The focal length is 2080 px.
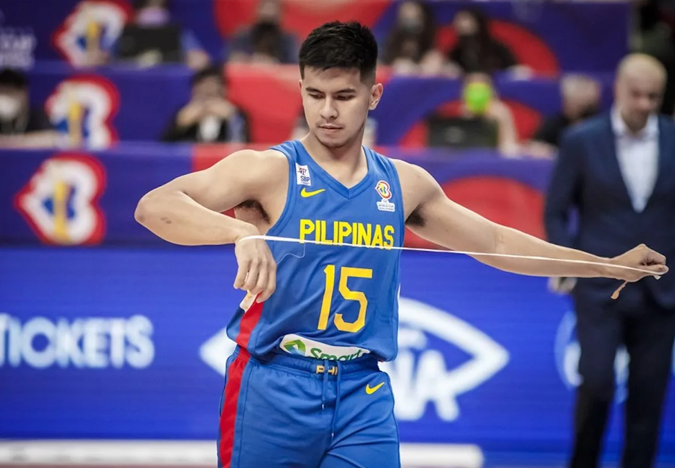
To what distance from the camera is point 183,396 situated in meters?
13.4

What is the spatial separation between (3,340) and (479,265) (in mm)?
3088

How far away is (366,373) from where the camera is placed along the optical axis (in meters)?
6.63

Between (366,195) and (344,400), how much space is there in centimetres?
69

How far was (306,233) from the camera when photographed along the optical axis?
6.46 m

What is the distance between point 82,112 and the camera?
18.2 m

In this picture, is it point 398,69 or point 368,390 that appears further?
point 398,69

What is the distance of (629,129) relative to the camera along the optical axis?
11.2m

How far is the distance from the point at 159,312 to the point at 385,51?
7.13 meters

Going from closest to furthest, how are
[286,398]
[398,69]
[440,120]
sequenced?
[286,398] → [440,120] → [398,69]

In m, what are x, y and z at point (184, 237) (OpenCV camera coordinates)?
(-0.43, 0.01, 5.86)

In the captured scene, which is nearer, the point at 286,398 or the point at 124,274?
the point at 286,398

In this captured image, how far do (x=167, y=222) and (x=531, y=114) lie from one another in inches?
524

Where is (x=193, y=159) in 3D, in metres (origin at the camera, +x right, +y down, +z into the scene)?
(-0.98, -0.50, 14.12)

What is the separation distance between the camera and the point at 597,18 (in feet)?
68.5

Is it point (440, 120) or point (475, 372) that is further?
point (440, 120)

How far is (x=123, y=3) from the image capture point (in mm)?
20685

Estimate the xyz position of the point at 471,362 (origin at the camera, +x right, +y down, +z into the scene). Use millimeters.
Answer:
(868, 836, 13509)

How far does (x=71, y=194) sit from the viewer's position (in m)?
13.9

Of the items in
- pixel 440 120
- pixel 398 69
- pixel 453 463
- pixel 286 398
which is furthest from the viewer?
pixel 398 69

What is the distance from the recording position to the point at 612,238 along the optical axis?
1095 cm

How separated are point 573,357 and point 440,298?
948 millimetres

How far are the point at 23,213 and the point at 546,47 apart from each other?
335 inches
